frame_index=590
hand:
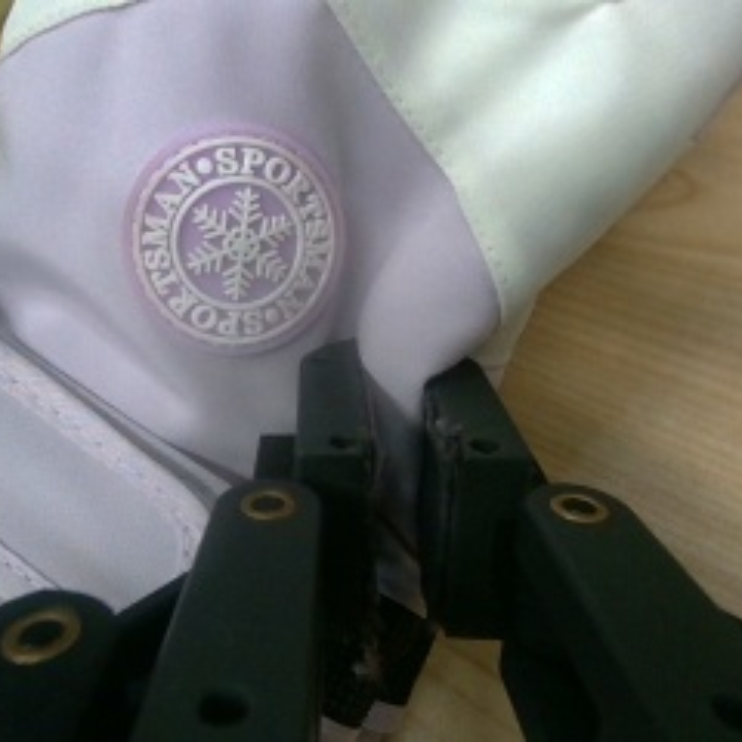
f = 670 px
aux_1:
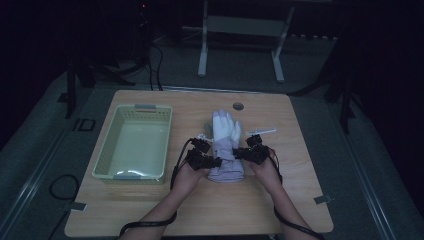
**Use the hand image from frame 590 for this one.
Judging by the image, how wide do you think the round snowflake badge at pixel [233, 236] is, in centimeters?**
2.5 centimeters

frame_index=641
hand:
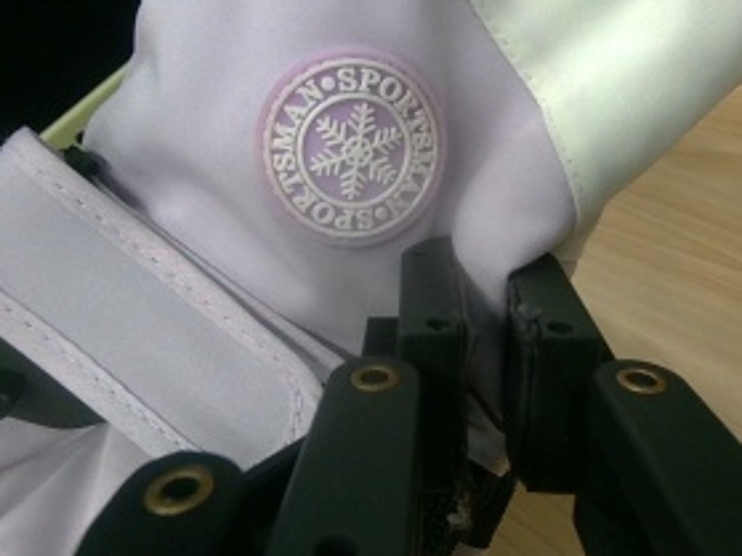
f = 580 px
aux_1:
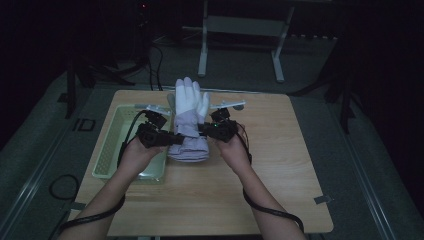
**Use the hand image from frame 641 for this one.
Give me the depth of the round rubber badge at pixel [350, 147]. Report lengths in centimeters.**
8.1 centimeters

